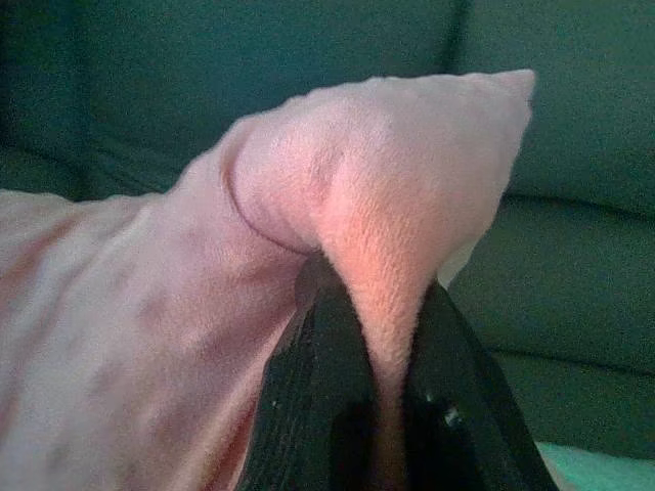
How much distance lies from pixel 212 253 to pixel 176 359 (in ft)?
0.087

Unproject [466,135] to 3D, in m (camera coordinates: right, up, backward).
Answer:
(0.033, 0.025, -0.097)

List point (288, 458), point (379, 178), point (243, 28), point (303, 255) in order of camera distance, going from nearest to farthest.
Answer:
1. point (288, 458)
2. point (379, 178)
3. point (303, 255)
4. point (243, 28)

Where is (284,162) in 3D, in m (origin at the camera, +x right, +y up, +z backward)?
(-0.010, 0.018, -0.092)

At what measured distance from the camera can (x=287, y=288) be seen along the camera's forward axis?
102mm

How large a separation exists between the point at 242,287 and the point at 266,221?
0.056 ft

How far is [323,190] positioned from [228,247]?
0.112 ft

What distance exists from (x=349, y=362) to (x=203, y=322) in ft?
0.154

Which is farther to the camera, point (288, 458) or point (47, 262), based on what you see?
point (47, 262)

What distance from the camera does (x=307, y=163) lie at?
8.4 centimetres

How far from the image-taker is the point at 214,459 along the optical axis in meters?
0.083

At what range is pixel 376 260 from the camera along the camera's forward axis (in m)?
0.068

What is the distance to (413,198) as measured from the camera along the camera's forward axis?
0.073m

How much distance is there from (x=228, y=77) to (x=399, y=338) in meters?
0.537

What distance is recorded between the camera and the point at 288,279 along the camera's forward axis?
10.2cm

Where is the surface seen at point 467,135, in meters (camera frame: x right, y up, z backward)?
(0.033, 0.025, -0.098)

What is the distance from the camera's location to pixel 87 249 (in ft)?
0.430

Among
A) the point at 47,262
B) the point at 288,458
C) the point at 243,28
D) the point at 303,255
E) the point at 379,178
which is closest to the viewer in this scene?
the point at 288,458

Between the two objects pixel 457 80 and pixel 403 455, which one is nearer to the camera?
pixel 403 455

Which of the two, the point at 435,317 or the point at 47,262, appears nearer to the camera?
the point at 435,317

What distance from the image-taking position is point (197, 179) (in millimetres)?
116

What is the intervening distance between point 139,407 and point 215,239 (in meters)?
0.041

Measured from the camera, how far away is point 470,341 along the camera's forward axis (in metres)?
0.064
